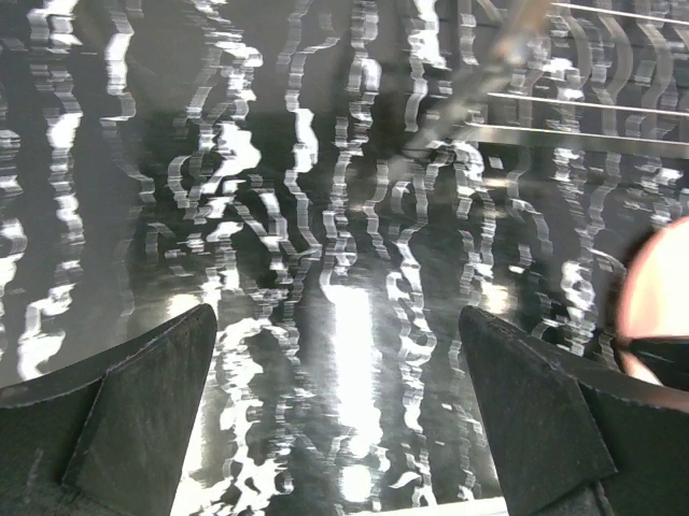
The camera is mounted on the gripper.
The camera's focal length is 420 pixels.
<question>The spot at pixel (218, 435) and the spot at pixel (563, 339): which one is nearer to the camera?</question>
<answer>spot at pixel (218, 435)</answer>
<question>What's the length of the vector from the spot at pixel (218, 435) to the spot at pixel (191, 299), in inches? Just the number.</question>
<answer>4.1</answer>
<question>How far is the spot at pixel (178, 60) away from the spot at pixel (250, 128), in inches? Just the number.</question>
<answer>3.0</answer>
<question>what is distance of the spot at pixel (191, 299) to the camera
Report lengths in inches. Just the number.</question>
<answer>12.5</answer>
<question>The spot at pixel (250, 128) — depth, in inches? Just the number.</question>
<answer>13.0</answer>
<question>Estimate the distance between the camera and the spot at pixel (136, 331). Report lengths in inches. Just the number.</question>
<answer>12.1</answer>
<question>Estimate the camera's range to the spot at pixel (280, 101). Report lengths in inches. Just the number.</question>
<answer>13.3</answer>
